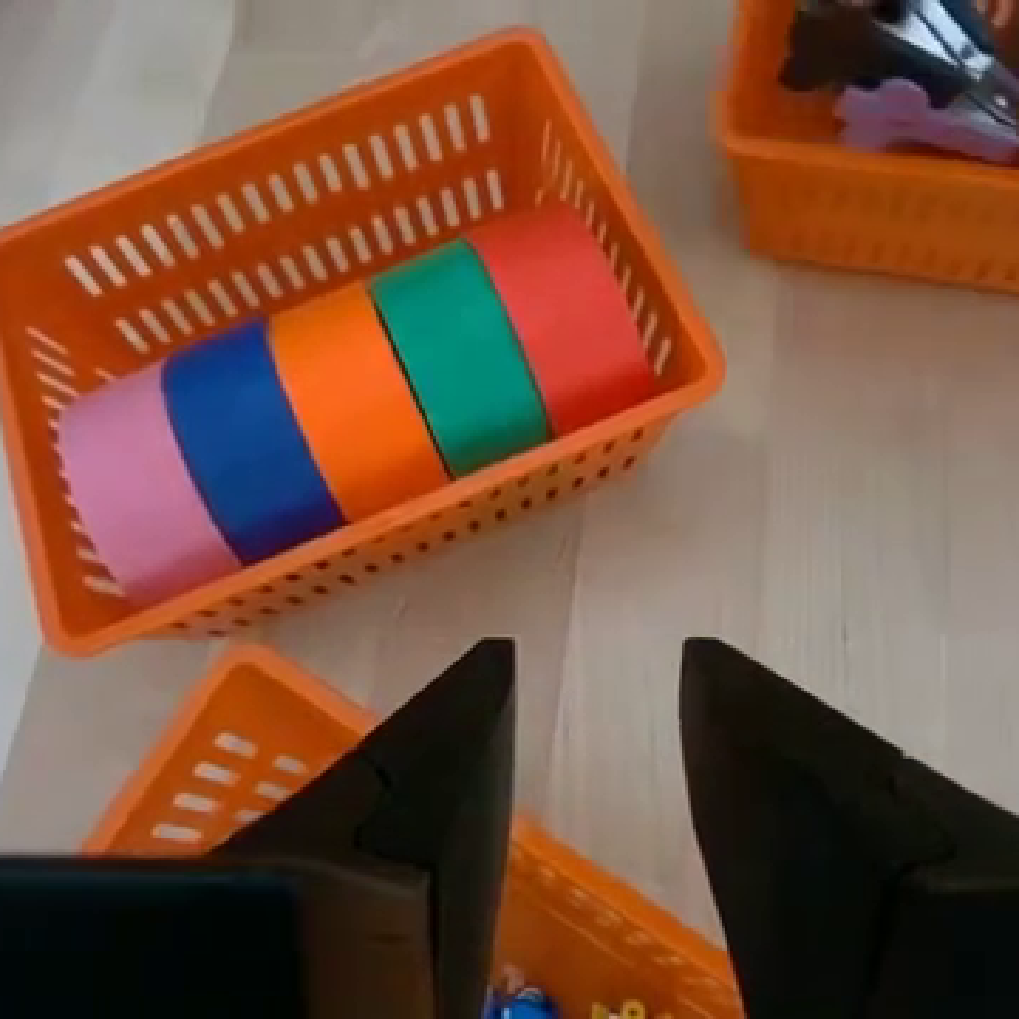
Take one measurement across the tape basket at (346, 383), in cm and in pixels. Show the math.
Physical size ≈ 15.2 cm
Edge pixels: (11, 474), (644, 220)
Apparent size = √((644 − 11)² + (474 − 220)²) = 682 px
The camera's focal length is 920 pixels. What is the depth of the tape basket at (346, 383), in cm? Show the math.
Distance = focal length × physical size ÷ apparent size = 920 × 15.2 ÷ 682 = 20.5 cm
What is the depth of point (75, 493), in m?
0.19
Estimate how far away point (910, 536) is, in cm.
23.8
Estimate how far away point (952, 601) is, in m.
0.23
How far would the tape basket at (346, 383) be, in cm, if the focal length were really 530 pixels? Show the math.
Distance = focal length × physical size ÷ apparent size = 530 × 15.2 ÷ 682 = 11.8 cm
